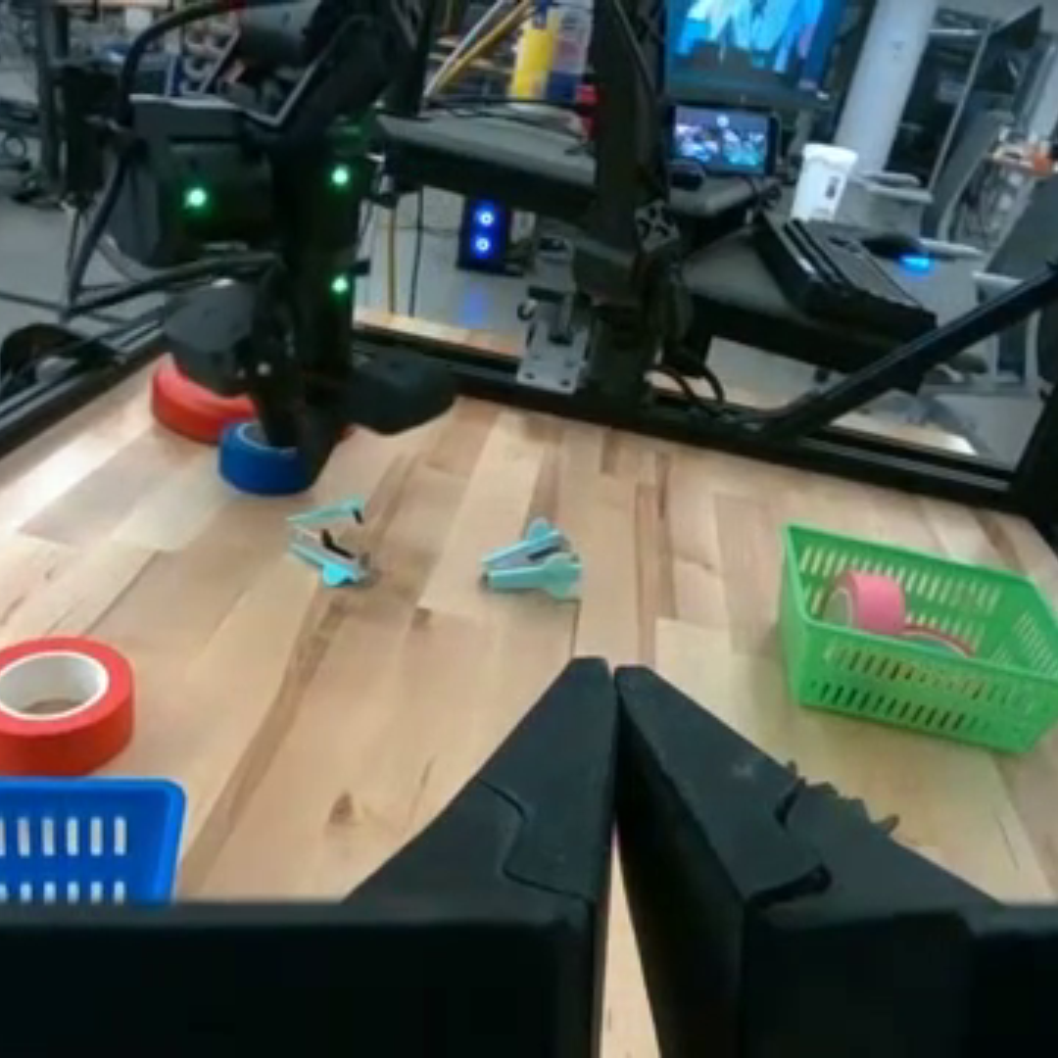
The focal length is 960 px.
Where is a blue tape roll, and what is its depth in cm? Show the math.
Pixel: (260, 468)
Opposite edges: (221, 459), (298, 459)
Apparent span = 298 - 221 = 77 px
Actual span ≈ 5.2 cm
Depth = focal length · actual span / apparent span = 960 · 5.2 / 77 = 64.8 cm
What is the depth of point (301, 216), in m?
0.49
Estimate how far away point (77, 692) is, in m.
0.40
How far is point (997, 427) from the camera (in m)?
0.94
